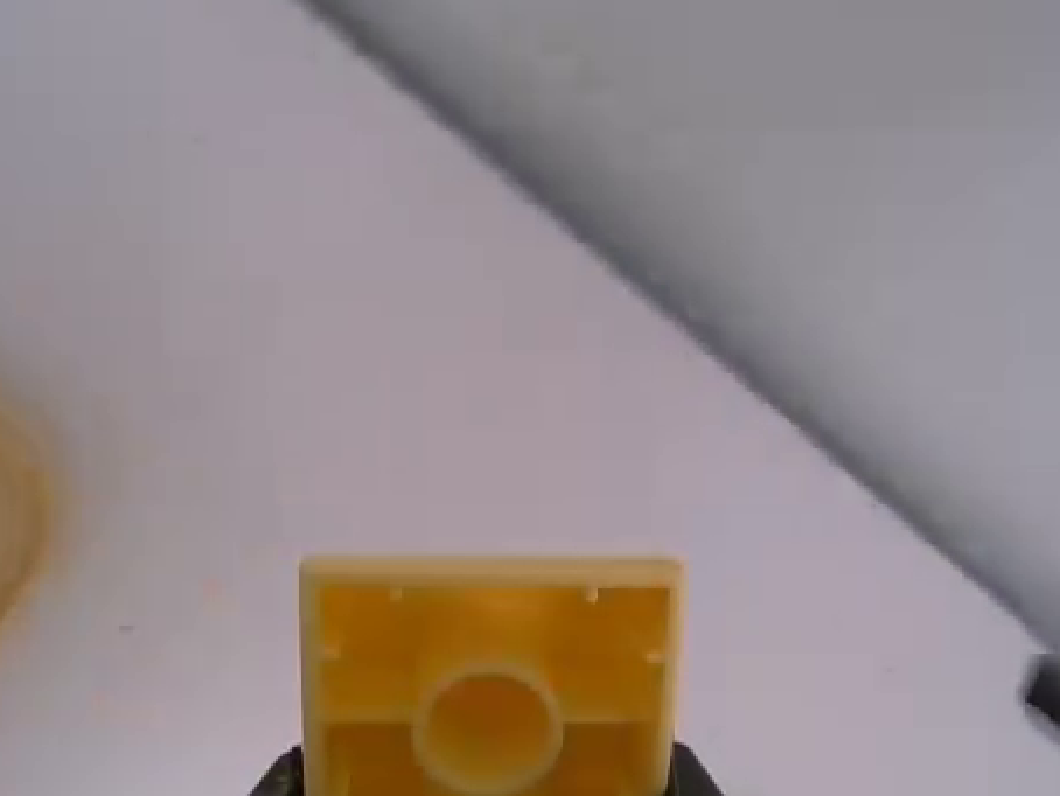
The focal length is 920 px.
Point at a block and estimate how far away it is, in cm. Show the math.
Pixel: (491, 699)
Opposite edges: (307, 792), (661, 792)
Apparent span = 661 - 307 = 354 px
True span: about 3.1 cm
Depth = focal length * true span / apparent span = 920 * 3.1 / 354 = 8.1 cm
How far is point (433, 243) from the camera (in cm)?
29.4
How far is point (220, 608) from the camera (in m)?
0.26
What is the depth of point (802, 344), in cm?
33.1
